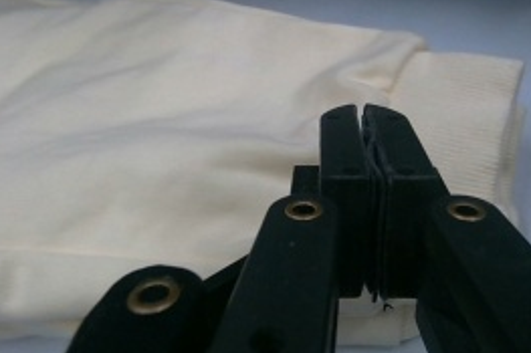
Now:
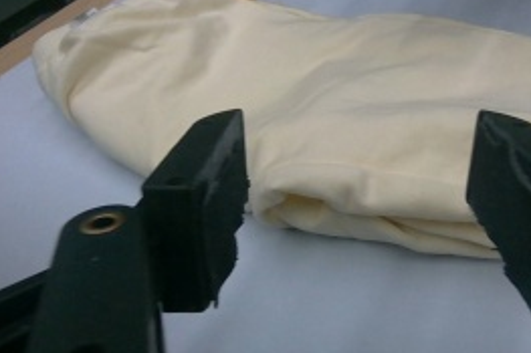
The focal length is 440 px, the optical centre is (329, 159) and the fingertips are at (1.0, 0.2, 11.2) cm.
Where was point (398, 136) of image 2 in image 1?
[70, 191]
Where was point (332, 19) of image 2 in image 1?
[68, 4]
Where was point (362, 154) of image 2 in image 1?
[10, 228]
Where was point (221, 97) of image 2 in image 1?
out of view
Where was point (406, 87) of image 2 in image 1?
[129, 102]
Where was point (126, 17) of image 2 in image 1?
out of view
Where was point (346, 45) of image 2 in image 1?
[76, 41]
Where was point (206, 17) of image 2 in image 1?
out of view
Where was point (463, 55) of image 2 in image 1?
[217, 48]
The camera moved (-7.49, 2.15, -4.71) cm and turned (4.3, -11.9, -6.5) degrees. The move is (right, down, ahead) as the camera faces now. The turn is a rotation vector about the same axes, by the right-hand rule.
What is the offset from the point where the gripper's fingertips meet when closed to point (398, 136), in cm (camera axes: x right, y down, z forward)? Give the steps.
In image 1: (70, 191)
Lens distortion: small
Corrected for the turn = (70, 191) rotated by (-4.3, 11.9, 6.5) degrees = (176, 198)
Disparity in x = 176 - 398 = -222 px
Pixels from centre = 176 - 329 = -153 px
Depth = (focal length * move right - pixels from centre * move ahead) / disparity = (440 * (-7.49) - (-153) * (-4.71)) / (-222) = (-3295.6 - 720.63) / (-222) = -4016.23 / (-222) = 18.1 cm
Right of the camera = (x - centre x) * depth / focal length = (398 - 329) * 18.1 / 440 = 2.8 cm
Down from the camera = (y - centre y) * depth / focal length = (136 - 159) * 18.1 / 440 = -0.9 cm
From the fingertips = (right, down, depth) - fingertips = (2.8, -0.9, 18.1) - (1.0, 0.2, 11.2) = (1.8, -1.1, 6.9) cm
If I closed now, would that point be between the fingertips? no
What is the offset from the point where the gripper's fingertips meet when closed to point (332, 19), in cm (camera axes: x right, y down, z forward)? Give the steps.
In image 1: (68, 4)
Lens distortion: small
Corrected for the turn = (68, 4) rotated by (-4.3, 11.9, 6.5) degrees = (198, 32)
Disparity in x = 198 - 332 = -134 px
Pixels from centre = 198 - 329 = -131 px
Depth = (focal length * move right - pixels from centre * move ahead) / disparity = (440 * (-7.49) - (-131) * (-4.71)) / (-134) = (-3295.6 - 617.01) / (-134) = -3912.61 / (-134) = 29.2 cm
Right of the camera = (x - centre x) * depth / focal length = (332 - 329) * 29.2 / 440 = 0.2 cm
Down from the camera = (y - centre y) * depth / focal length = (19 - 159) * 29.2 / 440 = -9.3 cm
From the fingertips = (right, down, depth) - fingertips = (0.2, -9.3, 29.2) - (1.0, 0.2, 11.2) = (-0.8, -9.5, 18.0) cm
If I closed now, would that point be between the fingertips? no
